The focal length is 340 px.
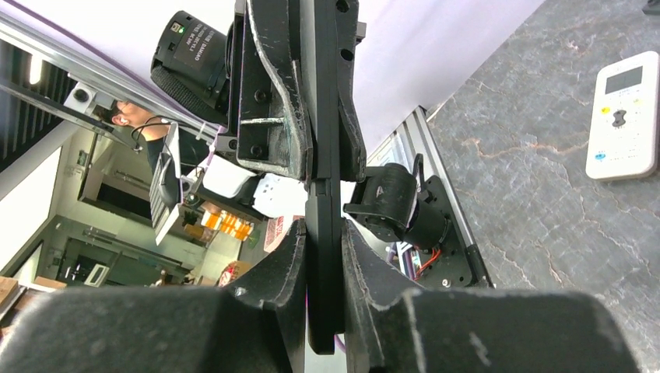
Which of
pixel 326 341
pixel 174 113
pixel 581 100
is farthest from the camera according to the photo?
pixel 174 113

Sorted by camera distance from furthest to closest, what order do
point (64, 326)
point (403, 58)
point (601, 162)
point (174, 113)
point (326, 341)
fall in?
point (174, 113) → point (403, 58) → point (601, 162) → point (326, 341) → point (64, 326)

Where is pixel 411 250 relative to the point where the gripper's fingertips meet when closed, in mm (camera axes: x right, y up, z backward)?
(130, -82, -372)

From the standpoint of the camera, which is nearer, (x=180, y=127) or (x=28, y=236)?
(x=180, y=127)

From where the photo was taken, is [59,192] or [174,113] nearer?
[174,113]

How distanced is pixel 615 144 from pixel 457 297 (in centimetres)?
38.0

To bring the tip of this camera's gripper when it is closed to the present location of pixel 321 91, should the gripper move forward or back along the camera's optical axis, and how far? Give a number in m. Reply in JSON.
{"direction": "back", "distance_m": 0.020}

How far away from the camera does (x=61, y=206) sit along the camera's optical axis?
4337mm

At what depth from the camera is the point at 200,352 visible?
0.031 metres

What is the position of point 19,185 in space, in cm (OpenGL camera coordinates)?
(-351.0, 1.9, -378.2)

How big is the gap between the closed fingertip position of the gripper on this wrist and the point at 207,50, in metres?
0.181

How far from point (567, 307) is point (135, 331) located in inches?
1.64

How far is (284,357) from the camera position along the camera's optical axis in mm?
62

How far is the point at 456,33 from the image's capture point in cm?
59.5

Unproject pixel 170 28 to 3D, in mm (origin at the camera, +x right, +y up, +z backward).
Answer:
(-117, 117, -246)

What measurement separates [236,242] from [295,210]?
4.252 m

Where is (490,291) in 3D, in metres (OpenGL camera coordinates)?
(0.016, -0.011, -0.034)

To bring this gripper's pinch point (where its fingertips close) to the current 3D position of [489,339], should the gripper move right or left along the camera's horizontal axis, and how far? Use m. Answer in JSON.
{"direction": "right", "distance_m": 0.016}

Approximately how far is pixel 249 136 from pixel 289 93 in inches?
2.05

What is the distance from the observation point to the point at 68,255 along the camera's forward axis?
14.197 ft

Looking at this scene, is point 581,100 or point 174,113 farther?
point 174,113

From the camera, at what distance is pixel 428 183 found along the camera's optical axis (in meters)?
0.543

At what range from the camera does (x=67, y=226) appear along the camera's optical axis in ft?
14.275

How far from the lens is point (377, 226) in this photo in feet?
1.371

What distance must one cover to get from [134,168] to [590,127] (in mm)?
5455

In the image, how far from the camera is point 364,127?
2.408ft

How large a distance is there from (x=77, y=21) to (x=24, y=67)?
3420 millimetres
